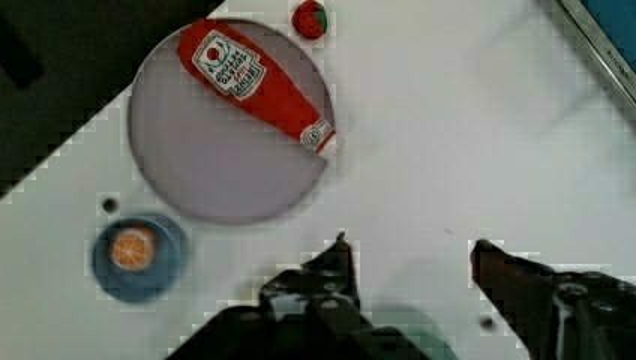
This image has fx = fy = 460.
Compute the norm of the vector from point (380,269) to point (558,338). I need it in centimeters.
about 49 cm
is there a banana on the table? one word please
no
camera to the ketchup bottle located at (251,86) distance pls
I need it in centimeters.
about 54 cm
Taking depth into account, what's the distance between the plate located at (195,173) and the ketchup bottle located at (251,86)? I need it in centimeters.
about 13 cm
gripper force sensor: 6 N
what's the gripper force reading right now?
6 newtons
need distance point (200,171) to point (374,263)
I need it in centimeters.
about 25 cm
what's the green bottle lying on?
the bottle is actually red, and it's lying on a round greyish plate.
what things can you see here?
a red ketchup bottle on a round greyish plate, a strawberry, a small blue dish with an orange slice, part of a greenish round thing, a blue thing with a metallic edge, and the dark gripper.
